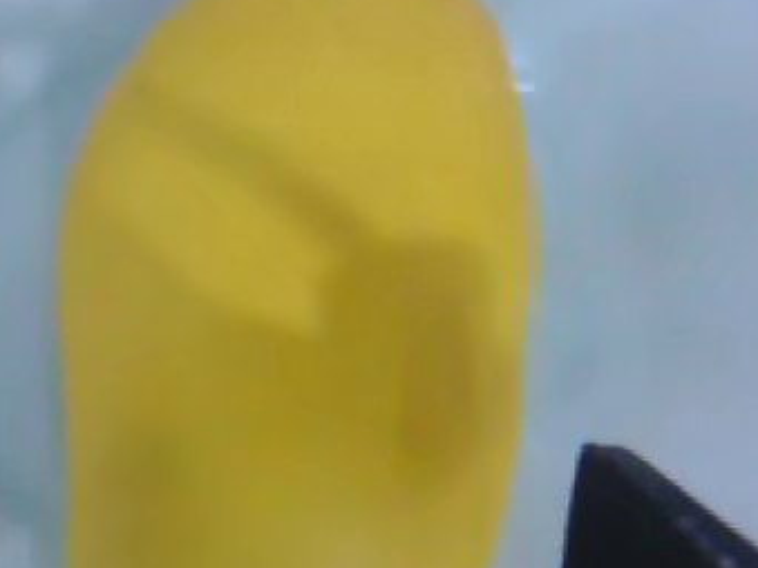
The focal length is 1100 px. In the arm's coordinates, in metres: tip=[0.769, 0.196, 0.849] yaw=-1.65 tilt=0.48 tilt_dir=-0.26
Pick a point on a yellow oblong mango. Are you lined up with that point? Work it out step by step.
Yellow oblong mango: at (291, 363)
Going straight down, the gripper lands at: (258, 503)
Offset right in the picture ≈ 0.004 m
Offset up in the picture ≈ 0.017 m
Picture right, in the arm's axes = (cos(yaw), sin(yaw)) = (cos(-1.65), sin(-1.65)) = (-0.079, -0.997)
Picture up, in the arm's axes = (-sin(yaw), cos(yaw)) = (0.997, -0.079)
Move = offset right × picture right + offset up × picture up = 0.004 × (-0.079, -0.997) + 0.017 × (0.997, -0.079) = (0.017, -0.005) m
Target = tip + move = (0.769, 0.196) + (0.017, -0.005) = (0.786, 0.191) m
Length of the move = √(0.017² + (-0.005)²) = 0.018 m
Lined up (within 0.02 m)? 0.018 < 0.02, so yes
